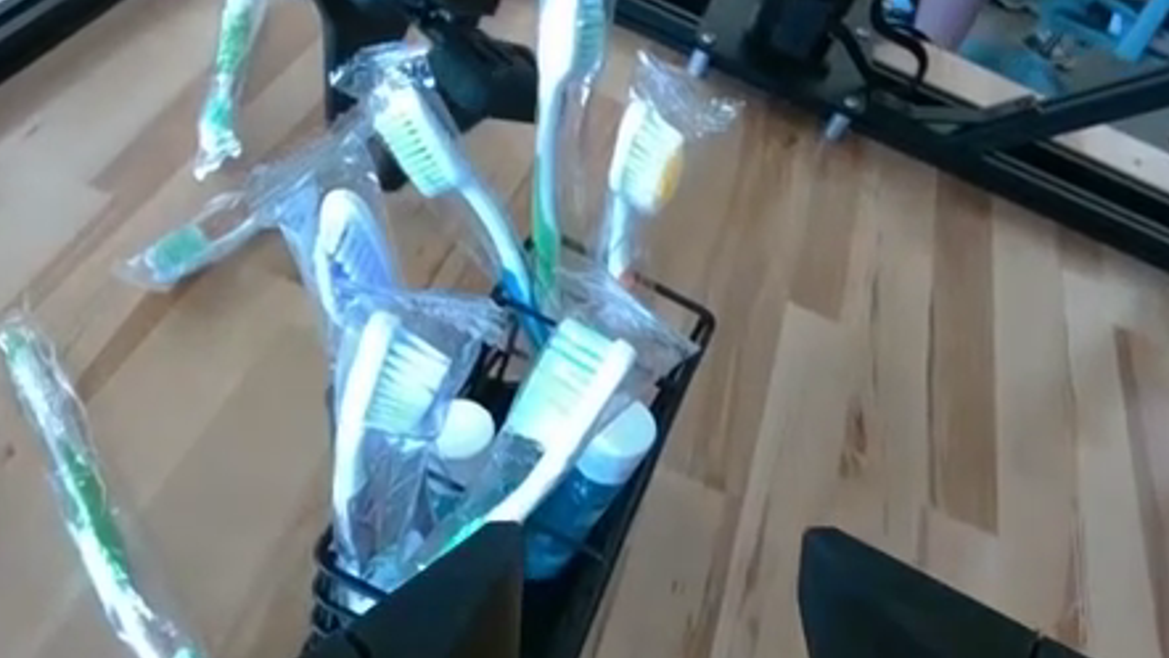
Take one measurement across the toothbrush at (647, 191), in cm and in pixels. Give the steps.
Actual size ≈ 1.7 cm
Endpoints: (609, 183), (671, 197)
Size in the image = sqrt((671 - 609)^2 + (197 - 183)^2) = 64 px
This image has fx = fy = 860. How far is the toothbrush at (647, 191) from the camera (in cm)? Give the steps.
Depth = focal length * actual size / size in the image = 860 * 1.7 / 64 = 22.8 cm
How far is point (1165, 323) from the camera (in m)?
0.58
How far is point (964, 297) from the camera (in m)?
0.54
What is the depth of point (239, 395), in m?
0.35
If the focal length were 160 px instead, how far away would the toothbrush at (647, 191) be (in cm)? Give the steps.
Depth = focal length * actual size / size in the image = 160 * 1.7 / 64 = 4.2 cm
